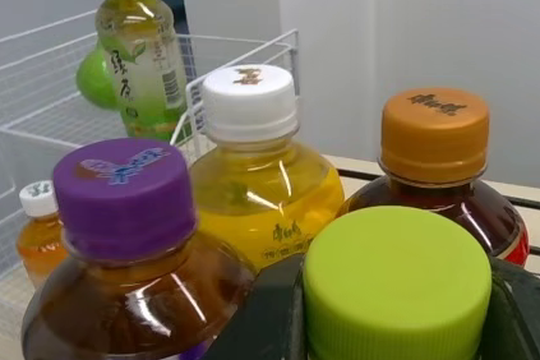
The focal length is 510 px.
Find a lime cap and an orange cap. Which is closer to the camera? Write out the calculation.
Lime cap: at (397, 282), depth ≈ 7.9 cm
Orange cap: at (434, 128), depth ≈ 13.2 cm
Comparison: 7.9 < 13.2
Closer: lime cap
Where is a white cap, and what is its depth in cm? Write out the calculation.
Pixel: (250, 100)
Edge pixels: (203, 103), (296, 103)
Span in pixels = 296 - 203 = 93 px
True span ≈ 3.0 cm
Distance from the camera = focal length · true span / span in pixels = 510 · 3.0 / 93 = 16.5 cm
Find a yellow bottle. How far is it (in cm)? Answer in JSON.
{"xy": [267, 193], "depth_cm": 17.0}
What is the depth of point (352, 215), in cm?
9.6
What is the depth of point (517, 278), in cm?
8.0
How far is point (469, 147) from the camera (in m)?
0.136
